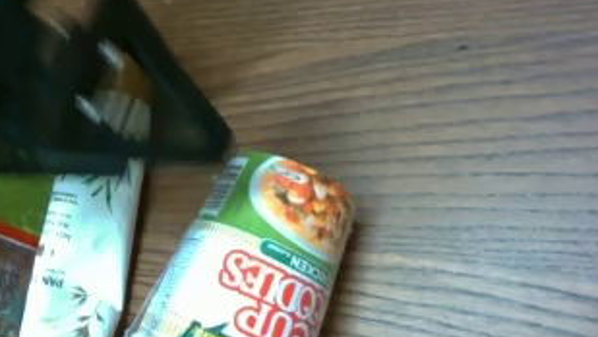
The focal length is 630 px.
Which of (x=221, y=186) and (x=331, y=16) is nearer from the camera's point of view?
(x=221, y=186)

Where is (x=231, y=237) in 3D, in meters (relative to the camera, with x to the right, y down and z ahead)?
(-0.031, 0.031, 0.286)

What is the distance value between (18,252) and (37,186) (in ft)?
0.149

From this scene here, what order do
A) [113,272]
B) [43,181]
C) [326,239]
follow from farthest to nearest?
[43,181]
[113,272]
[326,239]

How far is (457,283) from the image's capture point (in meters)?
0.331

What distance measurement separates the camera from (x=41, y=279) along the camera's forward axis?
1.098ft

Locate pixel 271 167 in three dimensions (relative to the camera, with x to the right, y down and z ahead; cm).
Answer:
(-1.4, 0.0, 30.3)

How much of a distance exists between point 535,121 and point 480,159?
3.1 cm

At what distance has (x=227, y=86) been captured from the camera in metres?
0.403

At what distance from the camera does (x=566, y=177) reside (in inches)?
13.12

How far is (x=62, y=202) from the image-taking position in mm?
350

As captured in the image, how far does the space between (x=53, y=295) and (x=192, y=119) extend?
0.531ft

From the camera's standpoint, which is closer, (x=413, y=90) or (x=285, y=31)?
(x=413, y=90)

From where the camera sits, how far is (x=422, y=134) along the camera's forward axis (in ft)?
1.178

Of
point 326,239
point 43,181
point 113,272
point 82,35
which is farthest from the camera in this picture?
point 43,181

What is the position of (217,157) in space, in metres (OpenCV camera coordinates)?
(-0.034, -0.004, 0.261)

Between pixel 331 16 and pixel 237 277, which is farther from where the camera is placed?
pixel 331 16

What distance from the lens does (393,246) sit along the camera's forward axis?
0.345m

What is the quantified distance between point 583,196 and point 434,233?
68 mm

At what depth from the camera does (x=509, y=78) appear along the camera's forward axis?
0.355 meters

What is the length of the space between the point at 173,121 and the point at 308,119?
14.4cm

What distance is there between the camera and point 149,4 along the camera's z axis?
1.447 ft
